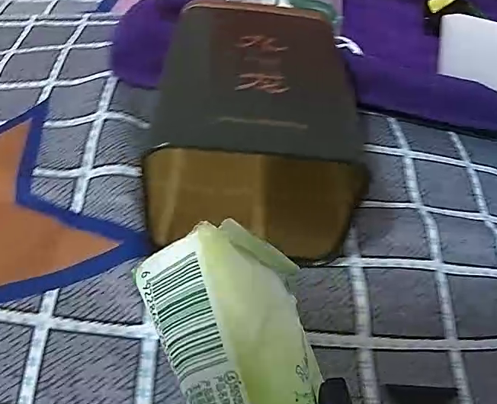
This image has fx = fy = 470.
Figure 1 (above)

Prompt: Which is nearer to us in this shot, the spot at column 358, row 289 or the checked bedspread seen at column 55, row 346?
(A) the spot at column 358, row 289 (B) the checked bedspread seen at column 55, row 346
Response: B

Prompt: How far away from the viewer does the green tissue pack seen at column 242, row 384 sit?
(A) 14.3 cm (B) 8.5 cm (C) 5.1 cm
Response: B

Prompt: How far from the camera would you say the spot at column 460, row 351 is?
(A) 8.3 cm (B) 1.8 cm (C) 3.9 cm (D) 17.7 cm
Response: D

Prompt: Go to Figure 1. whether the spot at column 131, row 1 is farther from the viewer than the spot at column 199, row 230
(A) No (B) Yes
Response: B

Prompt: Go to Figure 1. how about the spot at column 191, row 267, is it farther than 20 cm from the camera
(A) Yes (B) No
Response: B

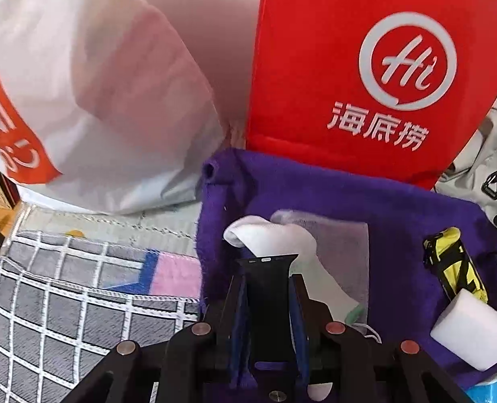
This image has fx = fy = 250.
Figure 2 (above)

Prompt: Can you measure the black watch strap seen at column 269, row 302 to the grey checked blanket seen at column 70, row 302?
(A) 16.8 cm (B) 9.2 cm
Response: A

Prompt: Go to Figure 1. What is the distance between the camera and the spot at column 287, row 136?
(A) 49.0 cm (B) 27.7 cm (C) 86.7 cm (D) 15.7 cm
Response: D

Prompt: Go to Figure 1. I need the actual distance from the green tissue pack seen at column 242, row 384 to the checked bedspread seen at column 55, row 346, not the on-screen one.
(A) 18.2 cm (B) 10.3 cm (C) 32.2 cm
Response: B

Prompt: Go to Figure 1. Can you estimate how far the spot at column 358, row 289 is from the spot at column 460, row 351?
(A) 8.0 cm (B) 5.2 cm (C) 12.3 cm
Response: B

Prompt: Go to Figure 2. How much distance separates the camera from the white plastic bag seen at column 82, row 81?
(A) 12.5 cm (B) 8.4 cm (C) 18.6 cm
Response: B

